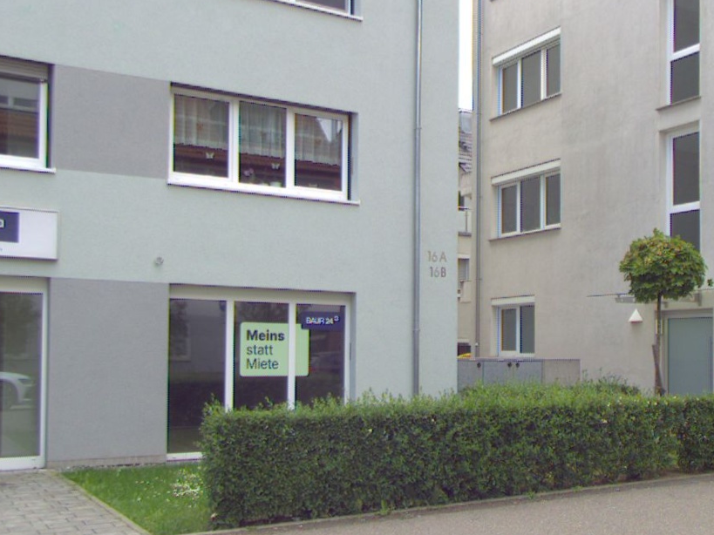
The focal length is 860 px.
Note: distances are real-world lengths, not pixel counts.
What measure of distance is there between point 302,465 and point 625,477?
12.3 ft

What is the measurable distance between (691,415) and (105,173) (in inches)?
310

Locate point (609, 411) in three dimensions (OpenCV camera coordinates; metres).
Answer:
(2.77, 1.51, 9.23)

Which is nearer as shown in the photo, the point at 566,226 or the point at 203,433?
the point at 203,433

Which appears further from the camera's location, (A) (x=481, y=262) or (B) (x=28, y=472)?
(A) (x=481, y=262)

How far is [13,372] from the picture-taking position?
1250 cm

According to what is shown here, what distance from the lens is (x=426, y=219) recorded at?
13805 millimetres

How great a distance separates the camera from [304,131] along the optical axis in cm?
1336

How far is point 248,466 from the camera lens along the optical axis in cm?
721

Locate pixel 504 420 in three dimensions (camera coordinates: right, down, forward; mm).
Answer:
(1482, 1471, 8470)

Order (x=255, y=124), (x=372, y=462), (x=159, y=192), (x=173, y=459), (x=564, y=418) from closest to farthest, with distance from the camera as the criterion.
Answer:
(x=372, y=462) < (x=564, y=418) < (x=173, y=459) < (x=159, y=192) < (x=255, y=124)

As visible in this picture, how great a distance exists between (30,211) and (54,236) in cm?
41

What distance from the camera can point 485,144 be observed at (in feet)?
67.4

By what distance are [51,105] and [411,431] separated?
6.46 m

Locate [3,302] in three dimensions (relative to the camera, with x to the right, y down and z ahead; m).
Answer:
(-5.07, 0.50, 12.53)

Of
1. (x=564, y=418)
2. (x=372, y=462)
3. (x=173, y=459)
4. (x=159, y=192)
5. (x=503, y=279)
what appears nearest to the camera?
(x=372, y=462)

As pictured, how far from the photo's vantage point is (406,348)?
44.3 ft

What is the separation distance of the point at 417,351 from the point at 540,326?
18.4 feet

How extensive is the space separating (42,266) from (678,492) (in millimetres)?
7963

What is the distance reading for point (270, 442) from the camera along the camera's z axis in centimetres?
732

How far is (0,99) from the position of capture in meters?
12.8

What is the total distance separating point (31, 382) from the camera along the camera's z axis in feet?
41.5

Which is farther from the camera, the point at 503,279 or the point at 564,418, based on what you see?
the point at 503,279
